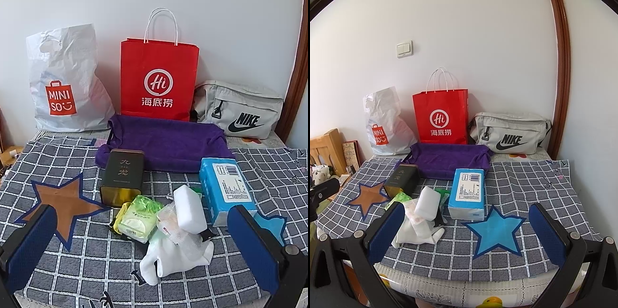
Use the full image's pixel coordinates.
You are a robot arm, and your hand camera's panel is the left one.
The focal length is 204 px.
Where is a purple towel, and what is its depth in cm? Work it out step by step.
Position in the image: (166, 146)
Endpoints: (107, 141), (228, 148)
Size in pixels = √((228 - 107)² + (148 - 141)²) = 121 px
Real size ≈ 34.6 cm
Distance from the camera = focal length × real size / size in pixels = 204 × 34.6 / 121 = 58.3 cm
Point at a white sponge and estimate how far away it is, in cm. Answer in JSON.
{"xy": [191, 209], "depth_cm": 32.6}
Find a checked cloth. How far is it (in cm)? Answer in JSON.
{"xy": [86, 262], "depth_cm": 29.7}
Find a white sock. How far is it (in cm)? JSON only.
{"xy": [172, 255], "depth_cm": 29.3}
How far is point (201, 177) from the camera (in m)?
0.469
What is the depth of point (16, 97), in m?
0.710
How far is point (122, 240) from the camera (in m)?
0.340
